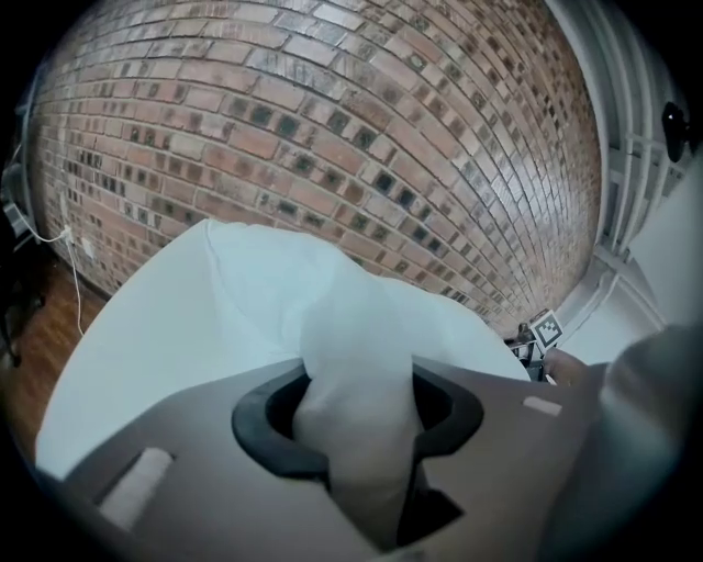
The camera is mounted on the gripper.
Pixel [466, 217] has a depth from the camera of 18 inches.
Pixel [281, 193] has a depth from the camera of 14 inches.
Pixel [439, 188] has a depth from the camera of 16 inches.
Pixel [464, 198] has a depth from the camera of 17 inches.
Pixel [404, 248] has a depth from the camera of 20 inches.
